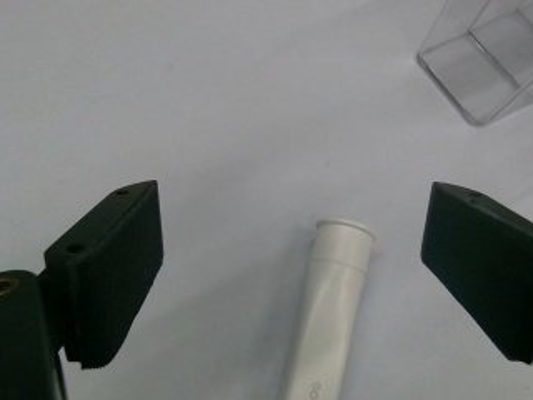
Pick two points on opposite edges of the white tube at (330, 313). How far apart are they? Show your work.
Real span ≈ 2.1 cm
Opposite edges: (302, 307), (354, 318)
Apparent span = √((354 − 302)² + (318 − 307)²) = 53 px
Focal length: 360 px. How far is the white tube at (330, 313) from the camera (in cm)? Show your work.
Distance = focal length × real span ÷ apparent span = 360 × 2.1 ÷ 53 = 14.3 cm
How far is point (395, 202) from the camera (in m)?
0.180
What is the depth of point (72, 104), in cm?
19.2
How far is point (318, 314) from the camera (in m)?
0.140
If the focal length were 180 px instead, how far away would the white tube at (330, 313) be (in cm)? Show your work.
Distance = focal length × real span ÷ apparent span = 180 × 2.1 ÷ 53 = 7.1 cm
